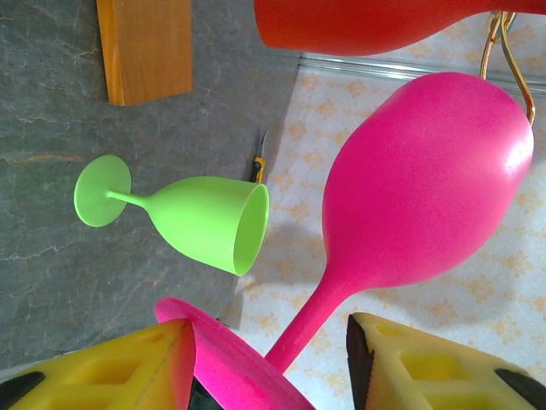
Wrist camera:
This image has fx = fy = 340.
### The point at (x=347, y=114) closer than 19 inches to the lens?
nope

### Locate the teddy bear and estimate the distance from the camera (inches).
I'd need a view that shows the teddy bear, and this one doesn't.

### Is there a pink stem in view?
yep

### Check: the point at (x=511, y=238) nearer than 12 inches to camera?
nope

